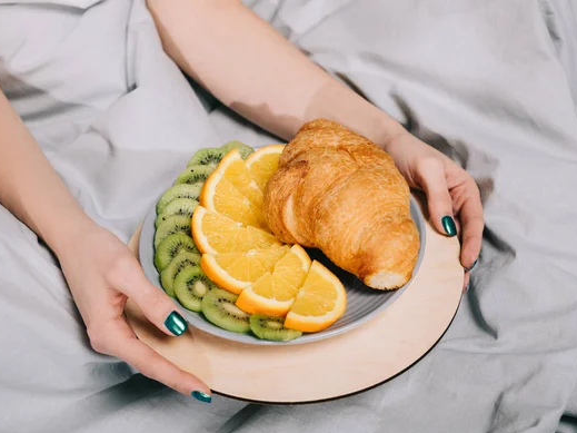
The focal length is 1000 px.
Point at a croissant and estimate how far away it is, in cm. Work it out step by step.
Pixel: (344, 204)
Edges: (288, 144), (410, 277)
Apparent size = √((410 − 288)² + (277 − 144)²) = 180 px
True size ≈ 14.7 cm
Depth = focal length × true size ÷ apparent size = 1000 × 14.7 ÷ 180 = 81.7 cm
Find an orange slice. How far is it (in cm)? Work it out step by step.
Pixel: (240, 266)
Edges: (206, 274), (288, 251)
Apparent size = √((288 − 206)² + (274 − 251)²) = 85 px
True size ≈ 6.8 cm
Depth = focal length × true size ÷ apparent size = 1000 × 6.8 ÷ 85 = 80.0 cm
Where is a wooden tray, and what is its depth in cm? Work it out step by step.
Pixel: (331, 353)
Edges: (185, 370), (455, 310)
Apparent size = √((455 − 185)² + (370 − 310)²) = 277 px
True size ≈ 21.4 cm
Depth = focal length × true size ÷ apparent size = 1000 × 21.4 ÷ 277 = 77.3 cm
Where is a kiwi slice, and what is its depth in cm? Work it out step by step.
Pixel: (271, 328)
Edges: (250, 321), (299, 336)
Apparent size = √((299 − 250)² + (336 − 321)²) = 51 px
True size ≈ 3.9 cm
Depth = focal length × true size ÷ apparent size = 1000 × 3.9 ÷ 51 = 76.5 cm
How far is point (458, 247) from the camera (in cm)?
84.9
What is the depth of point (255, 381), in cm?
75.3
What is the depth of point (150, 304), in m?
0.750
